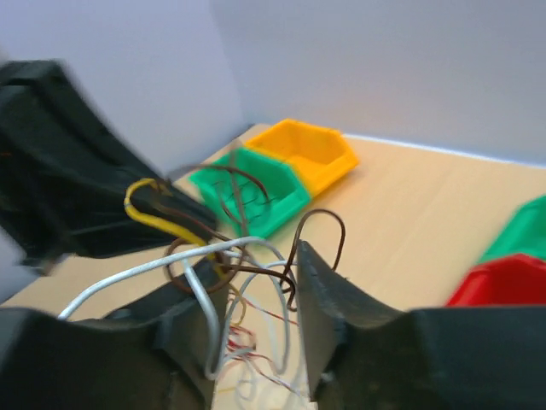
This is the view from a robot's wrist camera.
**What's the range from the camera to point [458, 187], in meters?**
0.514 m.

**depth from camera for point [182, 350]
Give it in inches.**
2.9 in.

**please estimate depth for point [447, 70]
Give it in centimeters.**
52.0 cm.

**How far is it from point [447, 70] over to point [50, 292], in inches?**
29.1 in.

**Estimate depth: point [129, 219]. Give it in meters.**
0.189 m.

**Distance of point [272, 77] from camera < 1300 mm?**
Yes.

